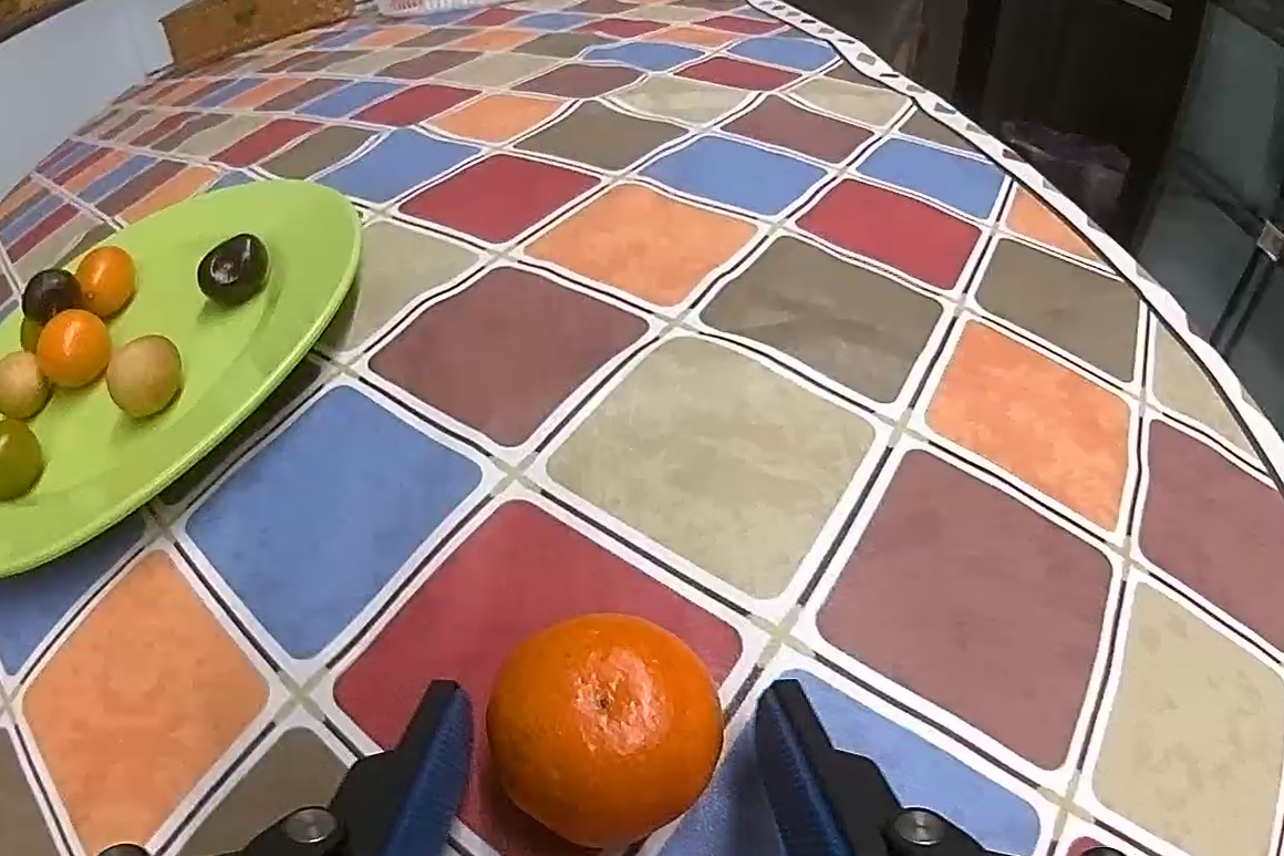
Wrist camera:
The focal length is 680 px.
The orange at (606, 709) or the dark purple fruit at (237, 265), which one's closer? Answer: The orange sits closer.
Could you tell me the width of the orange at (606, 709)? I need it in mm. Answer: My estimate is 38 mm.
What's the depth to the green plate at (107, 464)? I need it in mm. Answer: The camera is 180 mm from the green plate at (107, 464).
